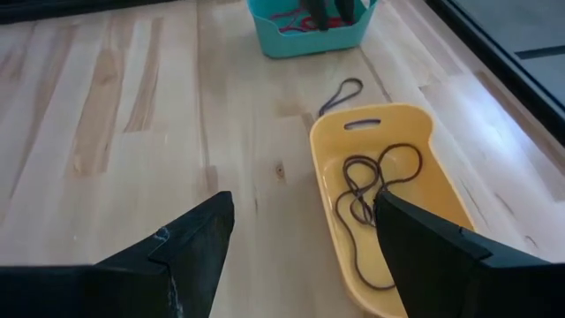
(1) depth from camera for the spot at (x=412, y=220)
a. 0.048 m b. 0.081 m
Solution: b. 0.081 m
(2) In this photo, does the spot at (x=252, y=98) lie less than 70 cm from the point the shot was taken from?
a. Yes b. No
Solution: a. Yes
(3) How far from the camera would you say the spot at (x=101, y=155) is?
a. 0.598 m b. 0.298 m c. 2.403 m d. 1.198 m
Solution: b. 0.298 m
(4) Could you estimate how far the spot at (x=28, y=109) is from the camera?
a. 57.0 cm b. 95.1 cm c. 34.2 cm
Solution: c. 34.2 cm
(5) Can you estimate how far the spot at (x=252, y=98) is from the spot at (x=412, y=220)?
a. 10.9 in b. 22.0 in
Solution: a. 10.9 in
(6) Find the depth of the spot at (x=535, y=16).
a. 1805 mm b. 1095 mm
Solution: a. 1805 mm
